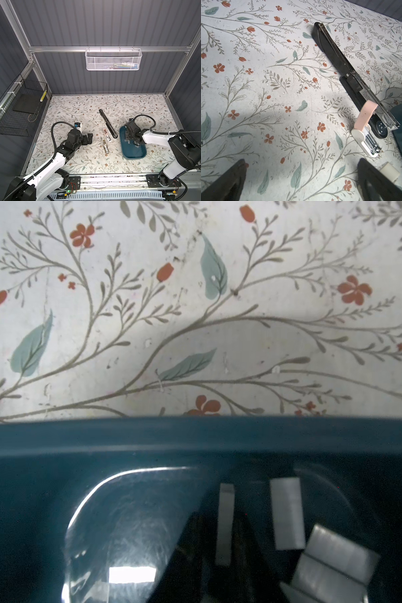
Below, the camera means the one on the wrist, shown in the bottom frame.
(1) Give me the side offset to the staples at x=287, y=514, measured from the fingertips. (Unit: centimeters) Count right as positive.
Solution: 2.9
